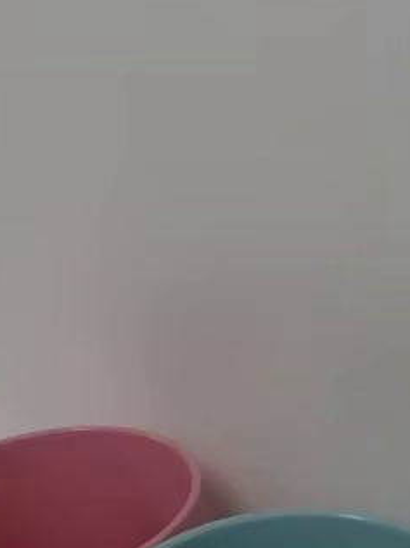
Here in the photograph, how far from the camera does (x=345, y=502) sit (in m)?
0.319

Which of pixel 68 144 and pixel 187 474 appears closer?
pixel 187 474

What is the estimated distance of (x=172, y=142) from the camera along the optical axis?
353 mm

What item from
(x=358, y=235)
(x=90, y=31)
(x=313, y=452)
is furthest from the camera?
(x=90, y=31)

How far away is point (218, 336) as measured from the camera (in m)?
0.358

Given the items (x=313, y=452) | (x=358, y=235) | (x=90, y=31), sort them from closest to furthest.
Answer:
(x=358, y=235) < (x=313, y=452) < (x=90, y=31)

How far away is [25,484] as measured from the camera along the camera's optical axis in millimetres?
407

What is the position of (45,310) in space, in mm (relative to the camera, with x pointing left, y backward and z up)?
(110, -475, -26)

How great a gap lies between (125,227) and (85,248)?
0.043 meters

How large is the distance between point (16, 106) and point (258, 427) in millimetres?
252

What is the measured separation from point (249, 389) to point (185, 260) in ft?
0.248

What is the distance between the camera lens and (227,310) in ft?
1.142

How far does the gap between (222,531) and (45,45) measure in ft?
0.942

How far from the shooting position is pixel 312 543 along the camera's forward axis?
29.5 centimetres

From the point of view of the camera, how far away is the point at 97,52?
1.243ft

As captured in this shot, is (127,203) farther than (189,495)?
Yes

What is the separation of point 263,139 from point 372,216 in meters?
0.063

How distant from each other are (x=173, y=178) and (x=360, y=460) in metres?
0.168

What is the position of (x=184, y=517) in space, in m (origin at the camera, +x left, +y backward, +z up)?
(0.010, -0.305, -0.113)

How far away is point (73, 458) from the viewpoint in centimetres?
41.1

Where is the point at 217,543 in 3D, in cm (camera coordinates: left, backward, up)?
(-0.5, -29.1, -12.0)

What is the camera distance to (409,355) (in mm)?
279

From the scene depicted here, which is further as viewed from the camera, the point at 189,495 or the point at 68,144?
the point at 68,144
